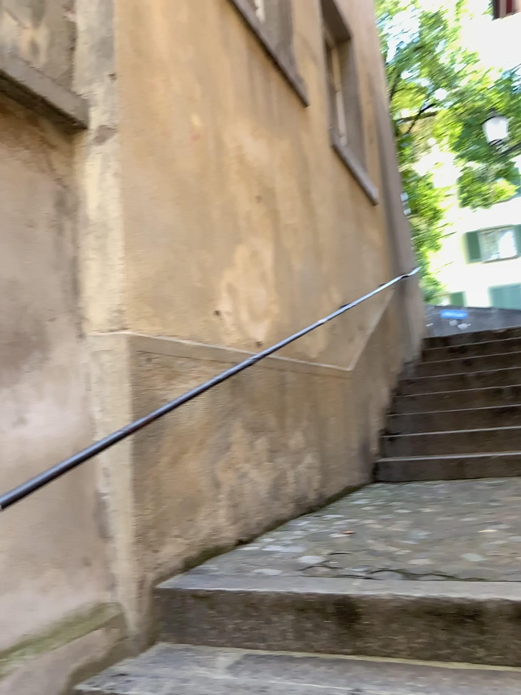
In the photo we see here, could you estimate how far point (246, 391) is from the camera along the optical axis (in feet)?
8.03

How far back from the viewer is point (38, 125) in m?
1.85

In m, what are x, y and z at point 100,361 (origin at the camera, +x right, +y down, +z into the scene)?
(-0.49, 0.05, 1.77)

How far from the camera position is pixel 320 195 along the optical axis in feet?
13.0

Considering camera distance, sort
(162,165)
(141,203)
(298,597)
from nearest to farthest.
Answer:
(298,597)
(141,203)
(162,165)

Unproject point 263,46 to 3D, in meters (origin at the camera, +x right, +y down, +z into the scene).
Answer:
(0.01, -1.75, 3.38)

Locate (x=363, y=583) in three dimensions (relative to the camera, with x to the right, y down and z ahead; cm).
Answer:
(27, 63, 153)

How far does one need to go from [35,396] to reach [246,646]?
0.89 meters

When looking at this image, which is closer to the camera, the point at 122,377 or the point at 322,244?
the point at 122,377

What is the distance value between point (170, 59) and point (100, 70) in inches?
16.3

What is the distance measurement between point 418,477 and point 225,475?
1.98 metres

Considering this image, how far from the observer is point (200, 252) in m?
2.29

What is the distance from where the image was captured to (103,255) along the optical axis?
1853 millimetres

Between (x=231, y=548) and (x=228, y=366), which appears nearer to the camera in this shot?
(x=231, y=548)

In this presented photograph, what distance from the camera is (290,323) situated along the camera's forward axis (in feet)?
10.2

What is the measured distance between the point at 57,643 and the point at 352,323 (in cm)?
306

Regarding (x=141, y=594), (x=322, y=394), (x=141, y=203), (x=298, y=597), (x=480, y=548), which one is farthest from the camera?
(x=322, y=394)

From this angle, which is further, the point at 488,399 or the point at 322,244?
the point at 488,399

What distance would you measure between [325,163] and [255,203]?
1546 millimetres

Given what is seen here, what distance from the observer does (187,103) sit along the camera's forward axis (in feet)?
7.83

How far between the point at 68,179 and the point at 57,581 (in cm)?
123

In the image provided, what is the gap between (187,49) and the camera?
245 cm

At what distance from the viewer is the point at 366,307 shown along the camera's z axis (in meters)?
4.52
